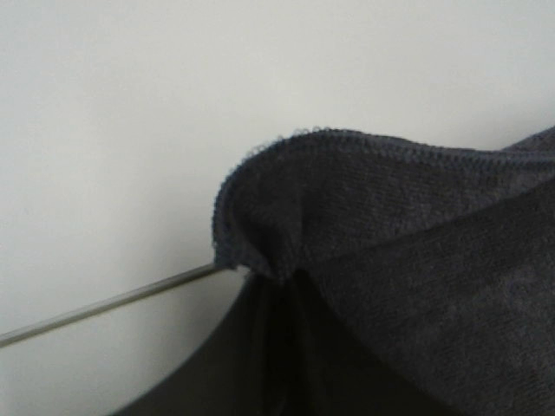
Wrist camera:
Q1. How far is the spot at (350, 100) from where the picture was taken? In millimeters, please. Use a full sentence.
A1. Seen from the camera, the spot at (350, 100) lies at a depth of 207mm.

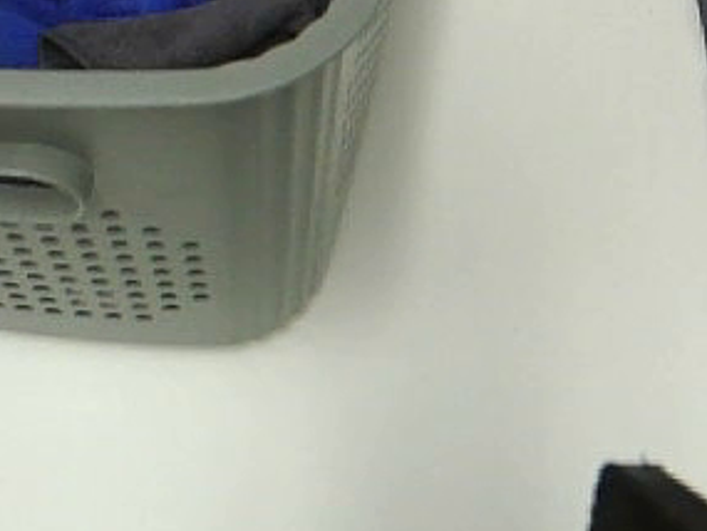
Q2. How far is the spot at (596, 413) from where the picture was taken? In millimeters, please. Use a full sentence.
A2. Seen from the camera, the spot at (596, 413) lies at a depth of 436mm.

